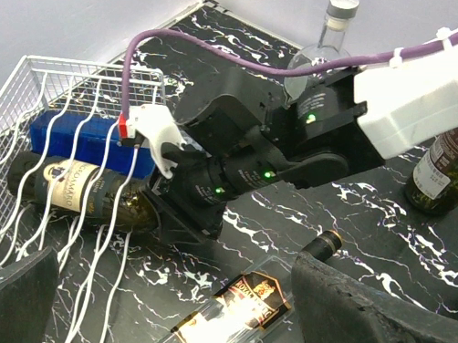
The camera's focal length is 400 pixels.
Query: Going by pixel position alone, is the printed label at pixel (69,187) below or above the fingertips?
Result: In the picture, the printed label at pixel (69,187) is above the fingertips.
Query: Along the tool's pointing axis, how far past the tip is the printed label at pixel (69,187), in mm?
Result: 264 mm along the approach axis.
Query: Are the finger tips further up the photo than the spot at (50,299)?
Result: Yes.
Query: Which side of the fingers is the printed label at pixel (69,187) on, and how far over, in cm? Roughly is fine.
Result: My estimate is 14 cm left.
